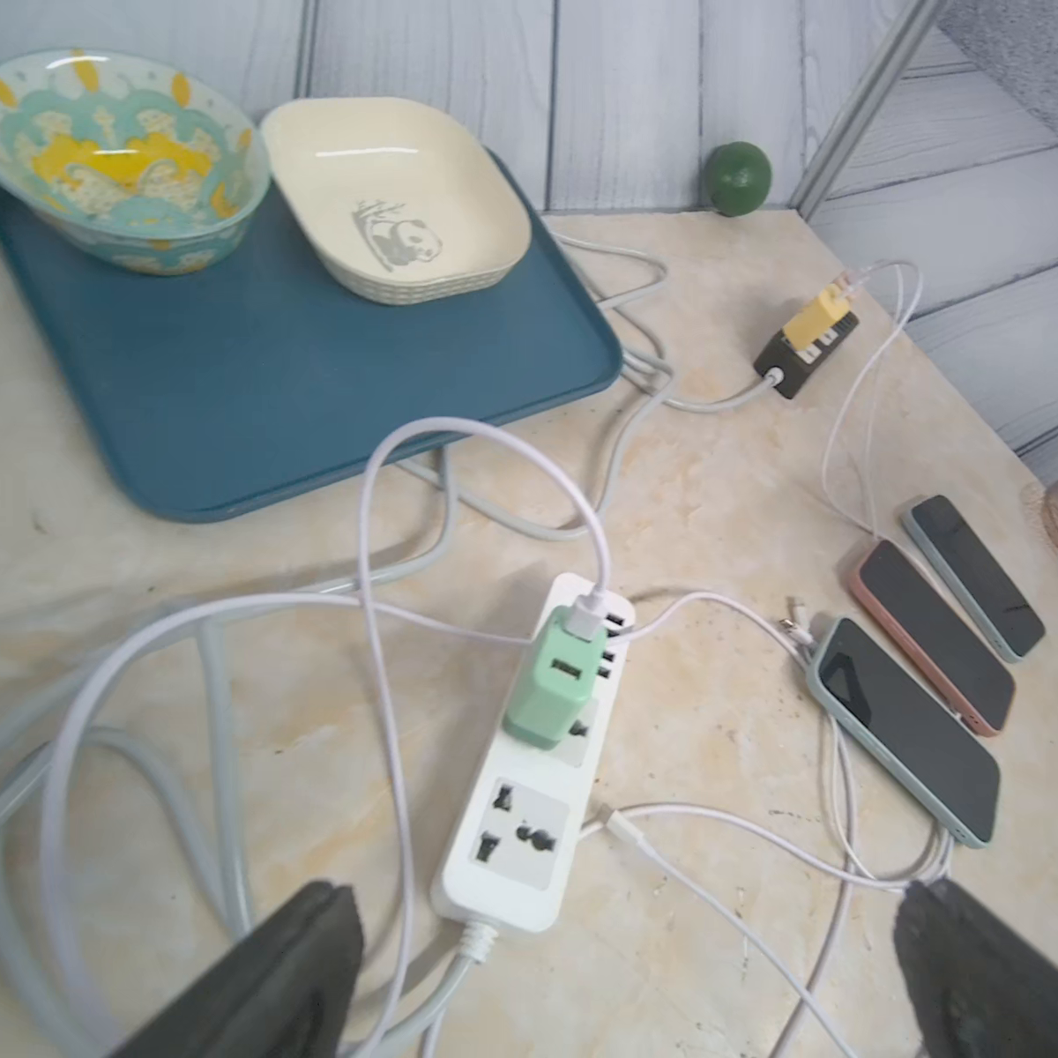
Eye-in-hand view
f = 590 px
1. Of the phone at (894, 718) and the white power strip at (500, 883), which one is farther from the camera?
The phone lies farther out.
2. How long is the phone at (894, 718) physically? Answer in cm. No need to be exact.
It measures roughly 15 cm.
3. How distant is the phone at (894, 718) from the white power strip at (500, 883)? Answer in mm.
Close to 271 mm.
